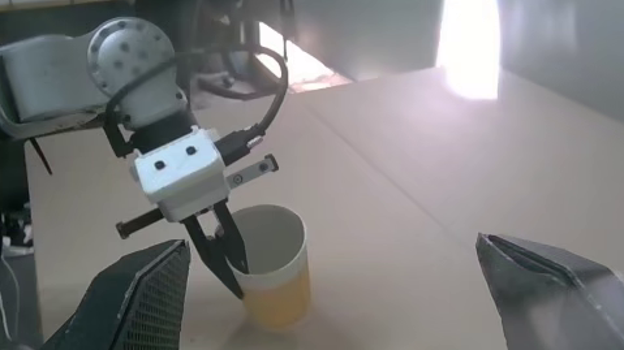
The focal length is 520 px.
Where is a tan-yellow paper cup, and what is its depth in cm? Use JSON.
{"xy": [275, 282], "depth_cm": 38.9}
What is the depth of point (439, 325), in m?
0.428
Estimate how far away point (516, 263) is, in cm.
8.6
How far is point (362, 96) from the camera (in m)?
0.813
